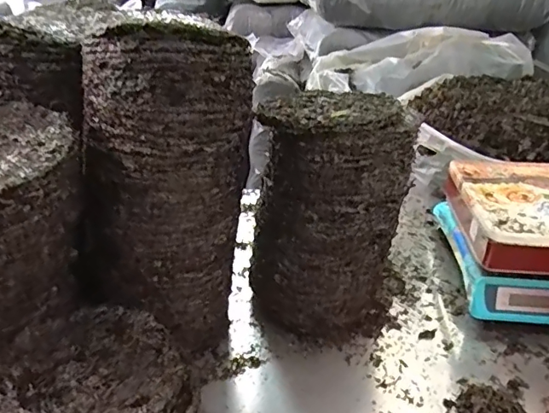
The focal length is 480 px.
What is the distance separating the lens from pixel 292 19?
2.200m

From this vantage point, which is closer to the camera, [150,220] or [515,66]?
[150,220]

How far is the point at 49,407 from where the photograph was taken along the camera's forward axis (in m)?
0.454

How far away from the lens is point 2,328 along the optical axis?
51.7 cm

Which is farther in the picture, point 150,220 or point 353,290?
point 353,290

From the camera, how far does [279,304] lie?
700 millimetres

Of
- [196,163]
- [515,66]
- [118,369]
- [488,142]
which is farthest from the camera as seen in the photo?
[515,66]

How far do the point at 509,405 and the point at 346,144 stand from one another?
0.380 meters

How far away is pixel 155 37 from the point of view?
487 millimetres

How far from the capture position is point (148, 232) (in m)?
0.577

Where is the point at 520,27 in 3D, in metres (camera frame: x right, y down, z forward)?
(0.812, -0.590, 1.587)

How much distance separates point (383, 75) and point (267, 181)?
875 millimetres

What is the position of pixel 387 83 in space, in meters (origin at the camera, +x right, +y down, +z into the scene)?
(0.333, -0.363, 1.415)

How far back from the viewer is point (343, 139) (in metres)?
0.593

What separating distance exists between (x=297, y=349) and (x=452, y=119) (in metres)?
0.753

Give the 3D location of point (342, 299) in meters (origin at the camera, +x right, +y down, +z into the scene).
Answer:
(0.097, 0.133, 0.686)

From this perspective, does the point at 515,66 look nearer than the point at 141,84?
No

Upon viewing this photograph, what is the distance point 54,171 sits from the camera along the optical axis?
0.468 metres

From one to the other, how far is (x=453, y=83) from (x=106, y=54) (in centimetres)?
101.1

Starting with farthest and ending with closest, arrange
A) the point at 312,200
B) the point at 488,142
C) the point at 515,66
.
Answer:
the point at 515,66 > the point at 488,142 > the point at 312,200

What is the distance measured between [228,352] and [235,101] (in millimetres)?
352

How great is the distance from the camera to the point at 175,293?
629 millimetres

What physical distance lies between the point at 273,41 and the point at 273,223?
5.651ft
